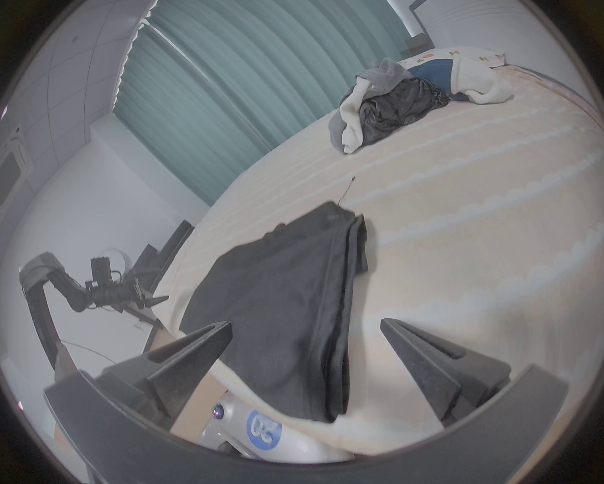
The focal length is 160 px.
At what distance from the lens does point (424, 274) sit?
0.104 m

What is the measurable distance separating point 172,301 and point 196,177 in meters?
2.289

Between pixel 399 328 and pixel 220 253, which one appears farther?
pixel 220 253

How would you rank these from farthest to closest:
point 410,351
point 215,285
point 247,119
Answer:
point 247,119
point 215,285
point 410,351

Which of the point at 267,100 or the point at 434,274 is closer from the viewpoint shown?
the point at 434,274

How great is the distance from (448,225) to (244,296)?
238 millimetres

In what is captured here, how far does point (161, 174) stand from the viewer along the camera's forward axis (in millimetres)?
1917

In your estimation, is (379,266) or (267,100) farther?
(267,100)

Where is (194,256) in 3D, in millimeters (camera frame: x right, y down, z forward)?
(-446, 58, 601)

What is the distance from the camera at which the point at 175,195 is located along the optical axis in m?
2.086

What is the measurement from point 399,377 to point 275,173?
2.105ft

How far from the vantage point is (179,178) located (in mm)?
2135

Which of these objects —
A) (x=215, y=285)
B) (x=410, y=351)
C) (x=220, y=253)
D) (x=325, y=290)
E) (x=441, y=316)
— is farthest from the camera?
(x=220, y=253)

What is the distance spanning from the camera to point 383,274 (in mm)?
126

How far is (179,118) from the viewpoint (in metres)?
1.374

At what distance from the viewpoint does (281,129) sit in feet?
4.718

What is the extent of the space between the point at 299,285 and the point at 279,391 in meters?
0.099

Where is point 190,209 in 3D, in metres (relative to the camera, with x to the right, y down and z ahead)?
(-1.775, -0.525, 2.273)

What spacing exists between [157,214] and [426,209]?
9.835 ft

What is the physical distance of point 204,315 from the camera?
8.75 inches

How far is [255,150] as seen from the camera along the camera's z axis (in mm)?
1669

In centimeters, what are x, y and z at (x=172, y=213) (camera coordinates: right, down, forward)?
(-198.5, -44.2, 208.1)
